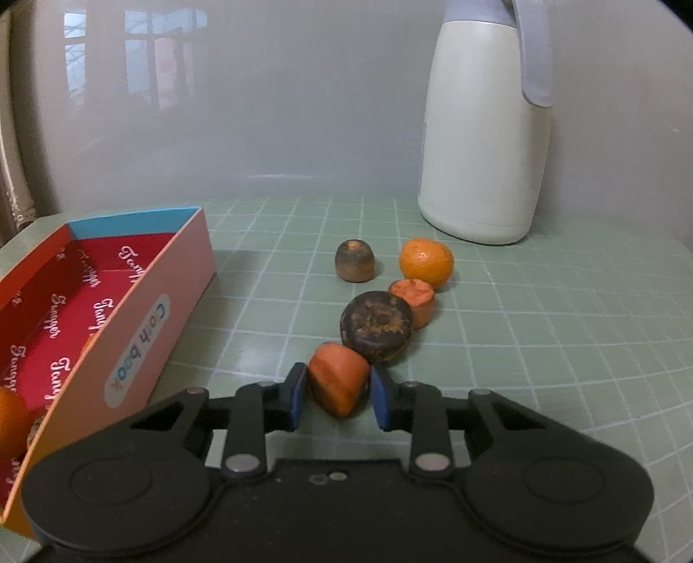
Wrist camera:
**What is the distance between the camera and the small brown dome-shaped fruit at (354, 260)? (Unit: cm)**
Looks like 23.4 cm.

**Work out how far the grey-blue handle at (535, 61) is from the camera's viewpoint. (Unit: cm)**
Estimated at 14.9 cm.

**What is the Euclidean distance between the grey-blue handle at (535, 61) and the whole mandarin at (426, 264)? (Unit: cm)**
Straight line: 17.4 cm.

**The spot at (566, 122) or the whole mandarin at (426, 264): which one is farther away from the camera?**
I think the spot at (566, 122).

